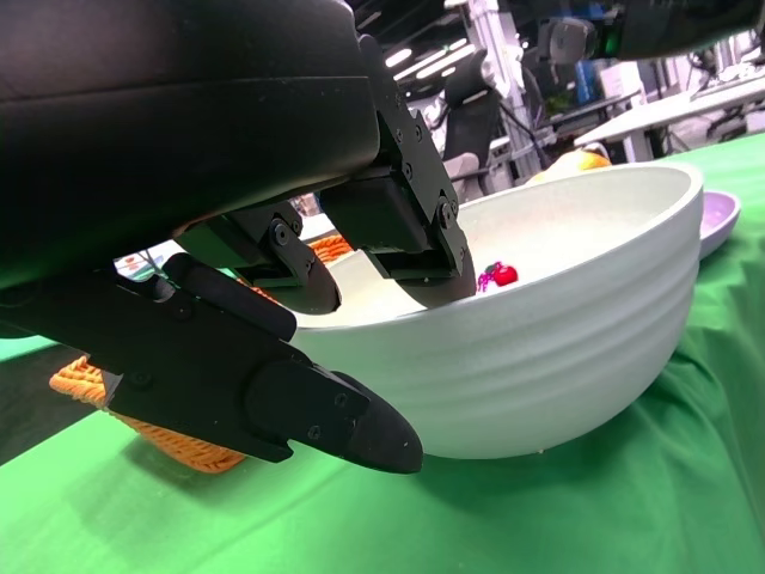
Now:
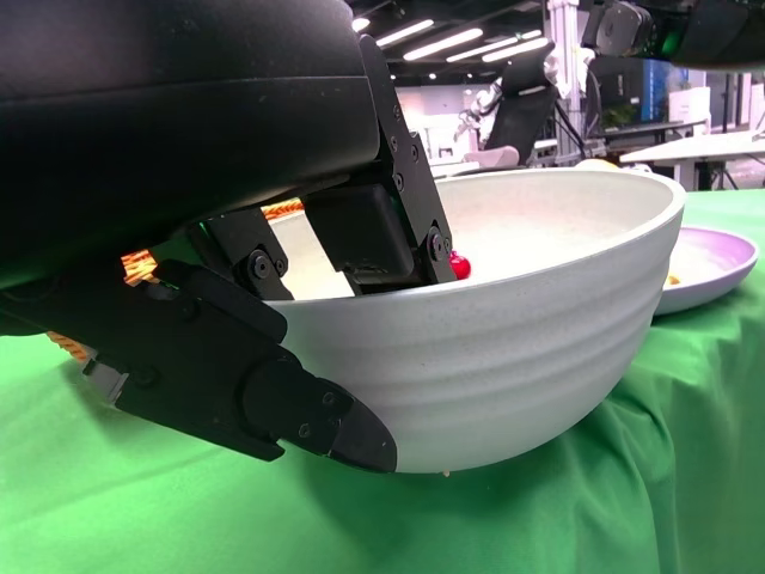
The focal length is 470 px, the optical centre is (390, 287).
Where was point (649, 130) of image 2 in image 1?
[592, 110]
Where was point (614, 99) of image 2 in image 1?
[552, 88]
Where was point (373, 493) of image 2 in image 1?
[480, 486]
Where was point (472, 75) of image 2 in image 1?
[411, 93]
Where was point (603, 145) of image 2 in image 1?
[552, 132]
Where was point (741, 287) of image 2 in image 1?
[732, 236]
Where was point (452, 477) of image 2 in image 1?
[547, 454]
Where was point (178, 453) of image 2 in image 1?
[281, 499]
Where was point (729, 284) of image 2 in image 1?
[723, 236]
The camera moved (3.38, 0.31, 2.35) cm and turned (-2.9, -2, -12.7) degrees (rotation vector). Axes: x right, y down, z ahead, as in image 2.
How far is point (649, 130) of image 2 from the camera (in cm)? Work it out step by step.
In image 1: (592, 110)
Lens distortion: small
Corrected for the turn = (592, 110) rotated by (2.9, 2, 12.7) degrees = (654, 132)
Parallax in x = 654 − 649 = 5 px, too small to triangulate
Estimated depth ≈ 308.9 cm
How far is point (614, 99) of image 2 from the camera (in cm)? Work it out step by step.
In image 1: (552, 88)
Lens distortion: small
Corrected for the turn = (552, 88) rotated by (2.9, 2, 12.7) degrees = (618, 101)
Parallax in x = 618 − 614 = 4 px, too small to triangulate
Estimated depth ≈ 306.9 cm
